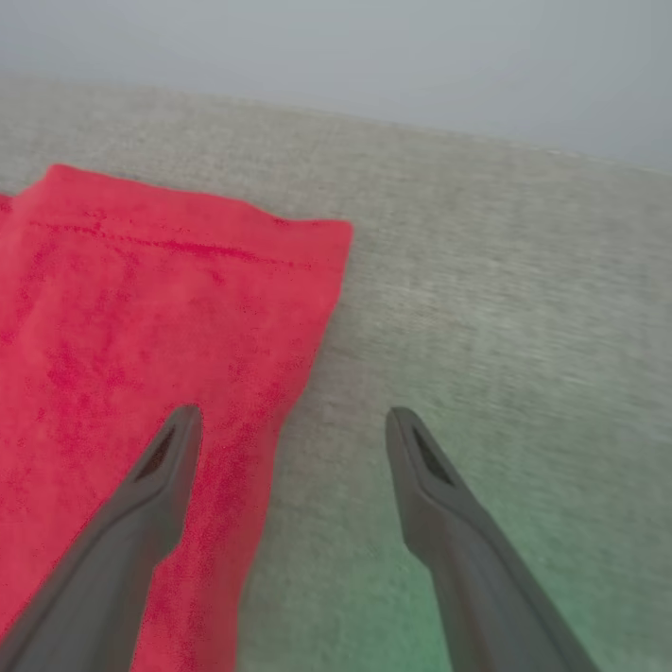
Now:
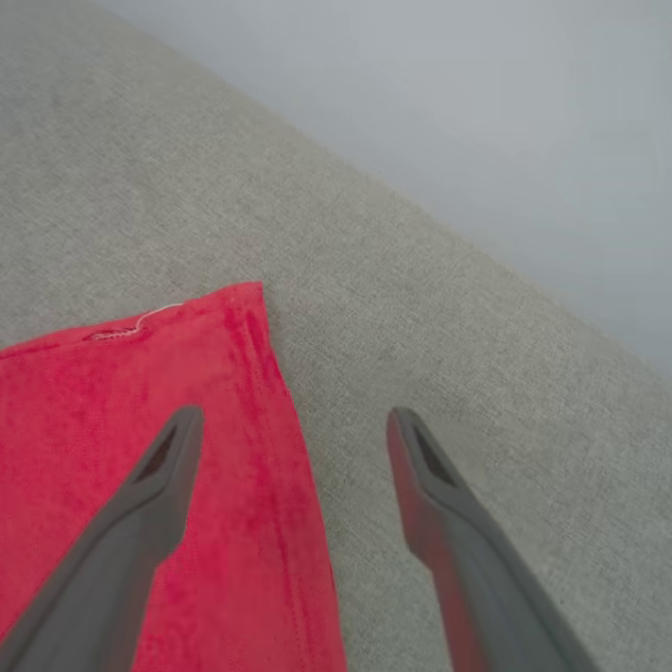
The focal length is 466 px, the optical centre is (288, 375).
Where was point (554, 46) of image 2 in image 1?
out of view
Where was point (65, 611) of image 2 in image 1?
on the gripper
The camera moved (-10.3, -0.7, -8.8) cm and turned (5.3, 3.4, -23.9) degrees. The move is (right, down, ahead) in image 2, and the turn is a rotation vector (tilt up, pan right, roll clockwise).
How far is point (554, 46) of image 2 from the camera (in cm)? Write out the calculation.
Same point in image 1: out of view, so can't triangulate
Depth ≈ 27.5 cm
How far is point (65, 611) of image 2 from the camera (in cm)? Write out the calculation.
Same point in image 1: it moves with the camera, so can't triangulate
Depth ≈ 6.0 cm
